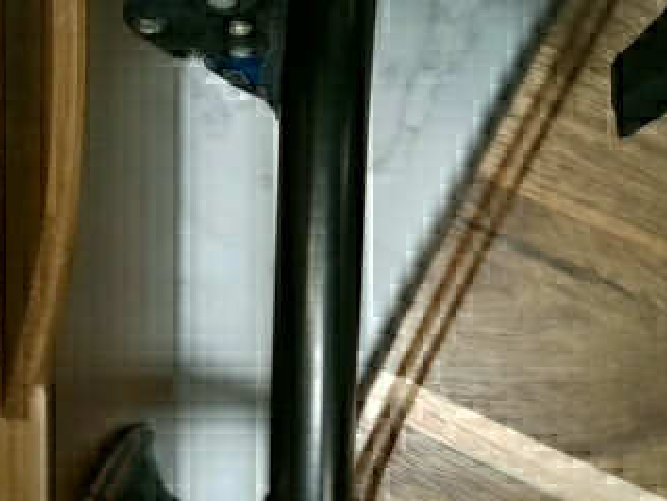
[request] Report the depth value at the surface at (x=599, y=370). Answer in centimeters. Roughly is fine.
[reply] around 22 cm
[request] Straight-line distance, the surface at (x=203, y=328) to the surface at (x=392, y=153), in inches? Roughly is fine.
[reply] around 4 in
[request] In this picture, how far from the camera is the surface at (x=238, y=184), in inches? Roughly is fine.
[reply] around 9 in
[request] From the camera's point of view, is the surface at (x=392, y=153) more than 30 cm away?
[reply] no
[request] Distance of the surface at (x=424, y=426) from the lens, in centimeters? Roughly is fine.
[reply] around 22 cm
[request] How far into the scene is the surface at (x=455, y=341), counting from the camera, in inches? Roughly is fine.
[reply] around 9 in
